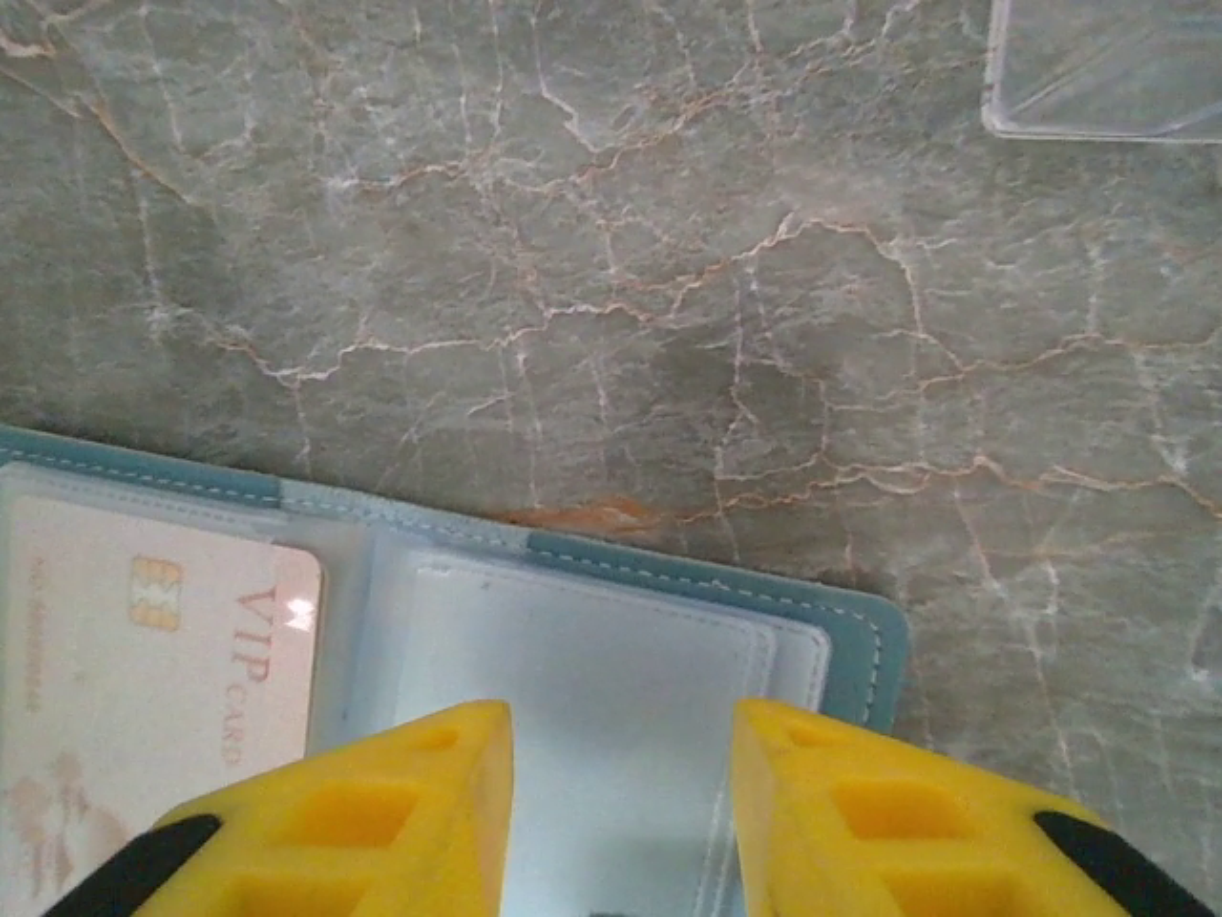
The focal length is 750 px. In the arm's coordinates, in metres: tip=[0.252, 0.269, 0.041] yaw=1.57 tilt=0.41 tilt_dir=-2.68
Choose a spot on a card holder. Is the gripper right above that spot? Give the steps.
Card holder: at (621, 650)
Going straight down, the gripper lands at: (651, 659)
Error right in the image: about -0.005 m
Error up in the image: about 0.001 m
Image right, in the arm's axes = (cos(yaw), sin(yaw)) = (cos(1.57), sin(1.57)) = (0.001, 1.000)
Image up, in the arm's axes = (-sin(yaw), cos(yaw)) = (-1.000, 0.001)
Move = error right * image right + error up * image up = -0.005 * (0.001, 1.000) + 0.001 * (-1.000, 0.001) = (-0.001, -0.005) m
Target = tip + move = (0.252, 0.269) + (-0.001, -0.005) = (0.251, 0.264) m
Distance to move = sqrt((-0.001)^2 + (-0.005)^2) = 0.005 m
Lined up (within 0.02 m)? 0.005 < 0.02, so yes
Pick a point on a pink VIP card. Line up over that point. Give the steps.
Pink VIP card: at (159, 640)
Going straight down, the gripper lands at: (651, 659)
Error right in the image: about -0.078 m
Error up in the image: about 0.003 m
Image right, in the arm's axes = (cos(yaw), sin(yaw)) = (cos(1.57), sin(1.57)) = (0.001, 1.000)
Image up, in the arm's axes = (-sin(yaw), cos(yaw)) = (-1.000, 0.001)
Move = error right * image right + error up * image up = -0.078 * (0.001, 1.000) + 0.003 * (-1.000, 0.001) = (-0.003, -0.078) m
Target = tip + move = (0.252, 0.269) + (-0.003, -0.078) = (0.249, 0.191) m
Distance to move = sqrt((-0.003)^2 + (-0.078)^2) = 0.078 m
Lined up before moving (within 0.02 m)? 0.078 >= 0.02, so no
